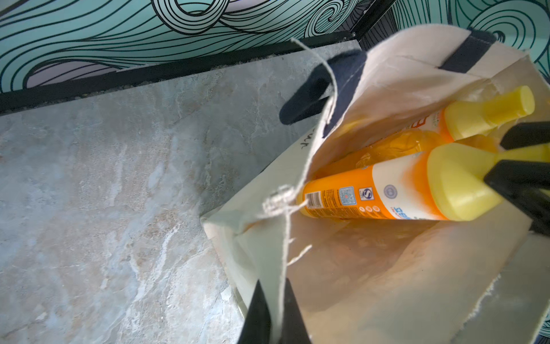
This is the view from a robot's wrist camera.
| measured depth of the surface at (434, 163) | 0.151 m |
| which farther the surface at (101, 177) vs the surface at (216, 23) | The surface at (216, 23) |
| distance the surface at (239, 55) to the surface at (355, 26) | 0.392 m |
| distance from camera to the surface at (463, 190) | 0.139 m |
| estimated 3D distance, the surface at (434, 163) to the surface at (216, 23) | 0.362 m |
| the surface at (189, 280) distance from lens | 0.255 m |
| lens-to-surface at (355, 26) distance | 0.555 m |
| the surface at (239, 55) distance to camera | 0.388 m |
